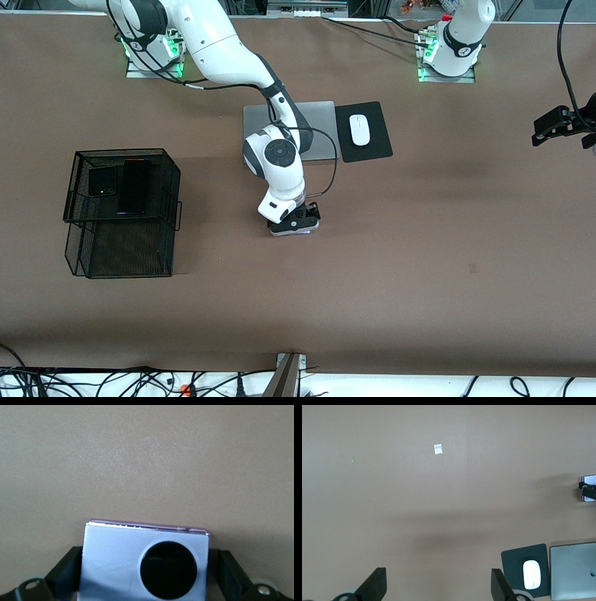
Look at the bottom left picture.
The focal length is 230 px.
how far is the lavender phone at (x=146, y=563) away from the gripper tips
Around 4.1 cm.
